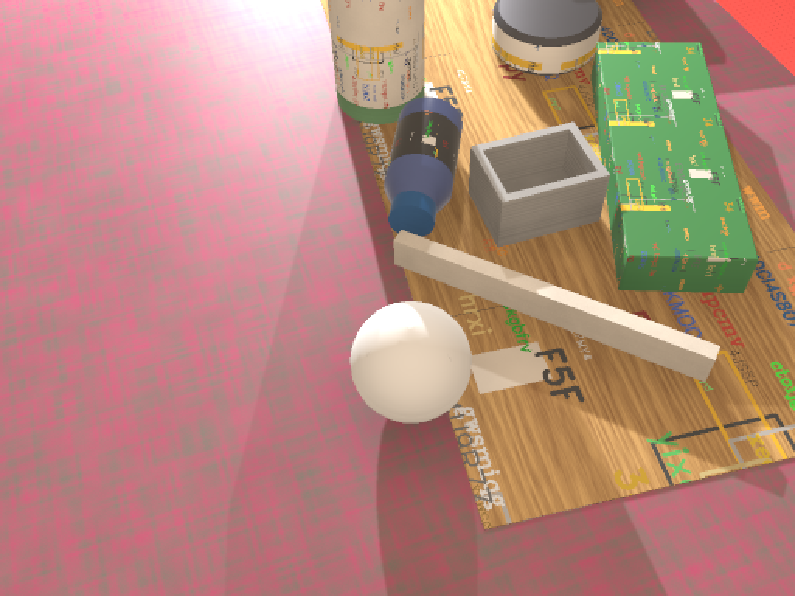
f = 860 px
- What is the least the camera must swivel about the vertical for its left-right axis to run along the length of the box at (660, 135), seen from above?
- ~87°.
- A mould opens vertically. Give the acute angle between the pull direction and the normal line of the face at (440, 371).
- ~51°.
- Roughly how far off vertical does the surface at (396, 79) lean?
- ~0°.
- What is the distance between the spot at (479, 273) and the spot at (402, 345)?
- ~4.1 inches.
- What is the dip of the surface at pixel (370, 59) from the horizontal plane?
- ~90°.
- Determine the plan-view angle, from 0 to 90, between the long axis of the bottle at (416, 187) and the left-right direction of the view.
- ~81°.
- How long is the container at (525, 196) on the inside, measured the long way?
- ~2.4 inches.
